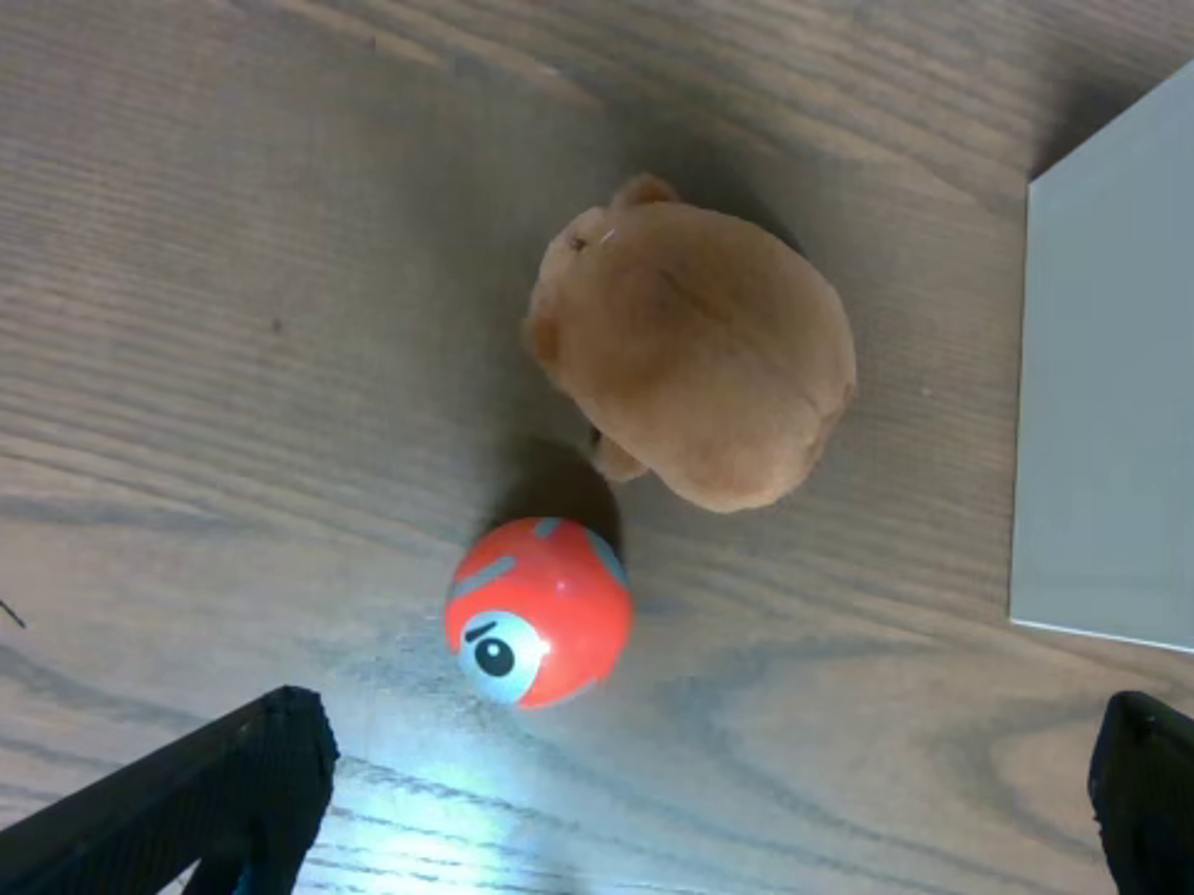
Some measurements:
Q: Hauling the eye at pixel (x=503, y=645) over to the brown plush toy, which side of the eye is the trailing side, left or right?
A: left
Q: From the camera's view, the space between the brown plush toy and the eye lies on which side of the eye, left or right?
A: right
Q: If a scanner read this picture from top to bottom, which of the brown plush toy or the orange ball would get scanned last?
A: the orange ball
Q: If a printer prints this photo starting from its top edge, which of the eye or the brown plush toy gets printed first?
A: the brown plush toy
